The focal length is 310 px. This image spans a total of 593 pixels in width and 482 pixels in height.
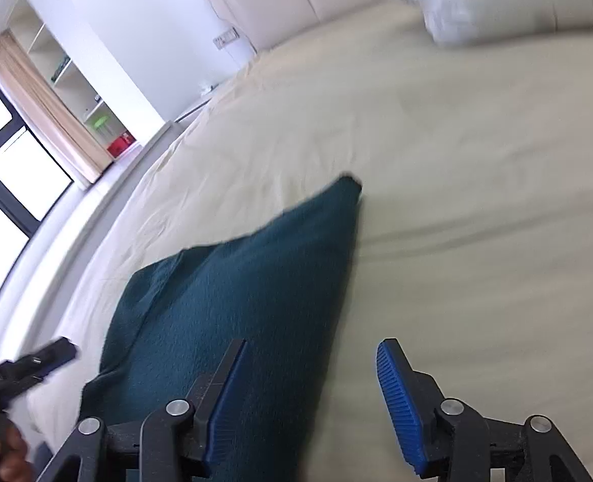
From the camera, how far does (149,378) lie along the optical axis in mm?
246

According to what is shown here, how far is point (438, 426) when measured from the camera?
0.07m

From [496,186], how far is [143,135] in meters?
2.37

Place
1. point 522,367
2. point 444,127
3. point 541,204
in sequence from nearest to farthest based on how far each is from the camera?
1. point 522,367
2. point 541,204
3. point 444,127

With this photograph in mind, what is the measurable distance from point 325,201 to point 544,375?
0.743ft

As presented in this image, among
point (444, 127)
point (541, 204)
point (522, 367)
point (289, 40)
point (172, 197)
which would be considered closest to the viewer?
point (522, 367)

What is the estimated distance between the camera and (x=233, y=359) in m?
0.10

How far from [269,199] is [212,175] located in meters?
0.20

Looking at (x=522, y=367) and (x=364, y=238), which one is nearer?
(x=522, y=367)

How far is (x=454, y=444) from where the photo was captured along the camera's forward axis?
56 mm

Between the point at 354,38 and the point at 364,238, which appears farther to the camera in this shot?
the point at 354,38

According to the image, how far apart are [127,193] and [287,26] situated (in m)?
1.31

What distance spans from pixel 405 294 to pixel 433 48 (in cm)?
55.9

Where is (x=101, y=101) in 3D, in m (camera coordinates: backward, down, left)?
(-1.959, -1.131, 1.538)

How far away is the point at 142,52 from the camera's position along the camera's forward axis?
5.591 ft

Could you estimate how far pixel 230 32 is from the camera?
175.2 cm

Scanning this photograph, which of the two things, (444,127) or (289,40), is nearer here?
(444,127)

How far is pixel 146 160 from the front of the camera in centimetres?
172.7

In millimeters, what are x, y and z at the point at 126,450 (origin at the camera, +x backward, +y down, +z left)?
(-59, 52, 45)

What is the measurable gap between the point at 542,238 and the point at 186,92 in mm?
2378

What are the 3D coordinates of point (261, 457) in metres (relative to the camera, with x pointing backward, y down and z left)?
(-0.154, 0.127, 0.023)

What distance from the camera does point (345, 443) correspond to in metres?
0.15

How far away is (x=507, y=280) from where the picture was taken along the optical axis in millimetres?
171
